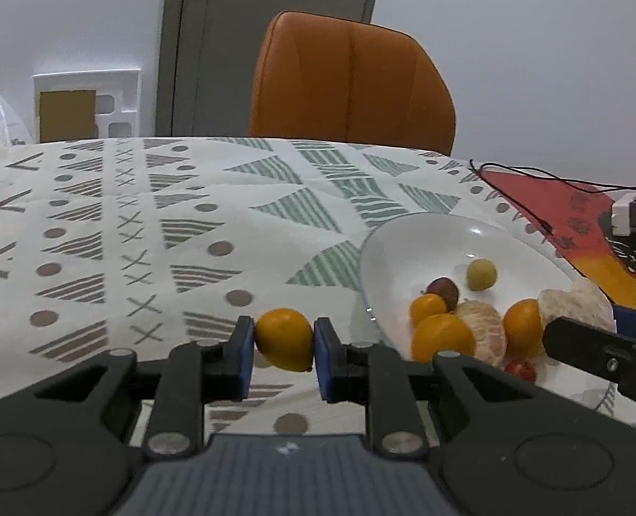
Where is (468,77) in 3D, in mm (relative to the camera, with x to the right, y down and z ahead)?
(491, -564, 1108)

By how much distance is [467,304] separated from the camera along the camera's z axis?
272 millimetres

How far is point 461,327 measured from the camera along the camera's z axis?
217 mm

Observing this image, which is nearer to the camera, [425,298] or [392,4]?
[425,298]

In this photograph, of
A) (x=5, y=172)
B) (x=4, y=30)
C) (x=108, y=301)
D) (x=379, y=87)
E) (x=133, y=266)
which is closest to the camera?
(x=108, y=301)

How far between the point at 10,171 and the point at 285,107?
17.76 inches

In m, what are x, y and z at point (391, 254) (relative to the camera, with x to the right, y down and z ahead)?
(0.053, -0.002, 0.285)

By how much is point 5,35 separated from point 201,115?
3.076ft

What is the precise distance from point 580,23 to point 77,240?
110.1cm

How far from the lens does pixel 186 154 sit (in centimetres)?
40.1

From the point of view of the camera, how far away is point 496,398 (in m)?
0.081

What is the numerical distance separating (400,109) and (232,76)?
0.977 meters

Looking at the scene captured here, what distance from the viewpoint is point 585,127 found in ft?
2.520

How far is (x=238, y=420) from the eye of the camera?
7.38 inches

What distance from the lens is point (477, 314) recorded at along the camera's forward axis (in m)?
0.259

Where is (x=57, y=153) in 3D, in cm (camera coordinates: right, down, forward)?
(-27.7, -10.9, 34.8)

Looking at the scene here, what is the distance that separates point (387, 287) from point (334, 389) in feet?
0.558

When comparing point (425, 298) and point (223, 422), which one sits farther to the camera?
point (425, 298)

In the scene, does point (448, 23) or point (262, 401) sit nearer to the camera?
point (262, 401)

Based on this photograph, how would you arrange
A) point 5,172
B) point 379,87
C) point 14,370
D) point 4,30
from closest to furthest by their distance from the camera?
1. point 14,370
2. point 5,172
3. point 379,87
4. point 4,30

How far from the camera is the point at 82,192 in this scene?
0.307 meters

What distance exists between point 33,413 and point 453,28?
1.419m

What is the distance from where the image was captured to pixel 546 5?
0.766m
